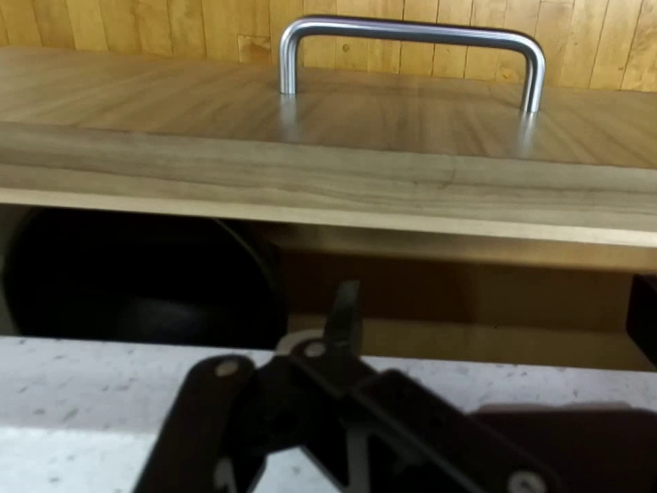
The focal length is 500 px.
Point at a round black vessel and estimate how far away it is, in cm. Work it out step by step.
Position in the image: (145, 281)
Opposite edges: (3, 270), (280, 286)
Apparent span = √((280 - 3)² + (286 - 270)²) = 277 px
Physical span ≈ 11.8 cm
Depth = focal length · physical span / apparent span = 500 · 11.8 / 277 = 21.3 cm
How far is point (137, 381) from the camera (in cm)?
14.5
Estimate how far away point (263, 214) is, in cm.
15.1
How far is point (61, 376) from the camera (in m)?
0.14
